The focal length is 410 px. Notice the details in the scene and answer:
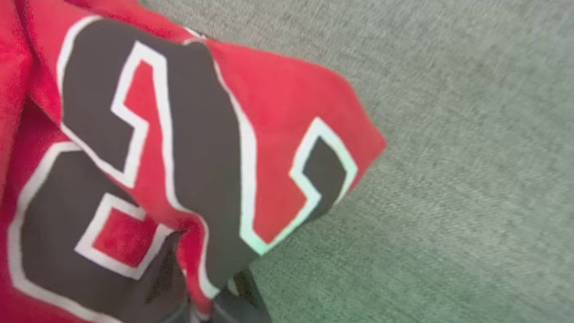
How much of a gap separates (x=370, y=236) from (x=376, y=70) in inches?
1.91

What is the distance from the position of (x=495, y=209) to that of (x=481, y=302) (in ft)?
0.080

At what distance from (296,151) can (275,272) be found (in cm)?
5.1

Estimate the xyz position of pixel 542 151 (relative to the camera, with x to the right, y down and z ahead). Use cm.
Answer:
(6.7, -0.3, 12.5)

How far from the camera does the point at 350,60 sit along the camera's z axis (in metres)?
0.131

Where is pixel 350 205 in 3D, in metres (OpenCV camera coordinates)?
(0.017, 0.012, 0.120)

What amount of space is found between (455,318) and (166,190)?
8.4 centimetres

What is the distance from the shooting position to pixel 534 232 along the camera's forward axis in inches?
4.72

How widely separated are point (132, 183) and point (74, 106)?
21 mm

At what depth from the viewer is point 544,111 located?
128 millimetres

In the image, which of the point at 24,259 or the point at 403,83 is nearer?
the point at 24,259

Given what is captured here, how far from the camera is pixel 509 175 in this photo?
12.3cm

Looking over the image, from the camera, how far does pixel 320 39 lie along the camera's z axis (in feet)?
0.434

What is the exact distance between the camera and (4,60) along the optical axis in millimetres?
83

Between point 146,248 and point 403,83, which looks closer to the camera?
point 146,248

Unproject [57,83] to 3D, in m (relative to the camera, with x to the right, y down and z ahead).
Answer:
(-0.049, -0.017, 0.080)

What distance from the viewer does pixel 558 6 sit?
5.40 inches

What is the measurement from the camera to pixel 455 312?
0.378 ft

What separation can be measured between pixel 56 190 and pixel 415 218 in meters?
0.093

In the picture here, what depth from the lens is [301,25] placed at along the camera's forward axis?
0.438 ft

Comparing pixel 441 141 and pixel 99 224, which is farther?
pixel 441 141
